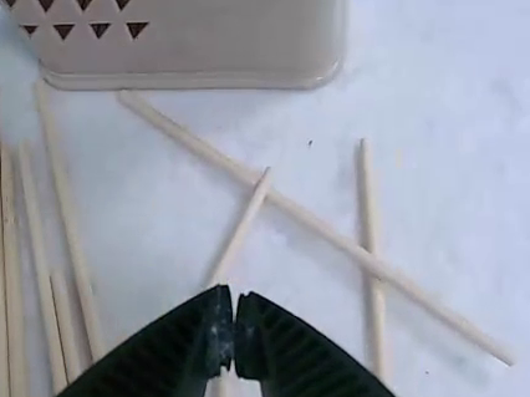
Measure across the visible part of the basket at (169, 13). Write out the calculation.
True size ≈ 15.1 cm
Opposite edges: (9, 13), (346, 13)
Size in the image = 346 − 9 = 337 px
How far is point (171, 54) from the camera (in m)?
0.251
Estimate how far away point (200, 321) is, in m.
0.123
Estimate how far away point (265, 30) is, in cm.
23.1
